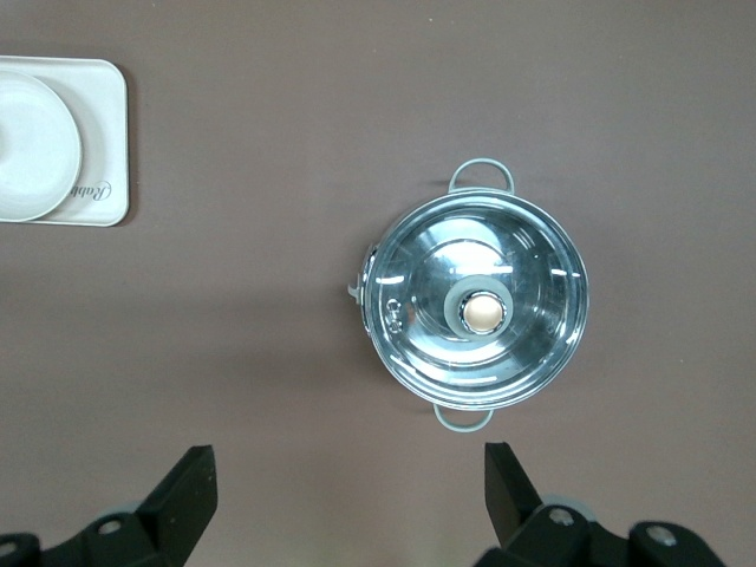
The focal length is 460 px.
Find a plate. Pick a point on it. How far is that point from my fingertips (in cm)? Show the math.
Where the fingertips would meet: pixel (350, 451), depth ≈ 16.4 cm
Plate: pixel (37, 142), depth ≈ 62.6 cm
Forward = object depth - fingertip depth = 62.6 - 16.4 = 46.2 cm
Right of the fingertips ≈ -46.5 cm
Down from the fingertips ≈ -25.8 cm
Straight-line distance = √(forward² + right² + down²) = √(46.2² + (-46.5)² + (-25.8)²) = 70.4 cm
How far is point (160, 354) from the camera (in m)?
0.659
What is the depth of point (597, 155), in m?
0.594
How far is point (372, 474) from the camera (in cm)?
66.5
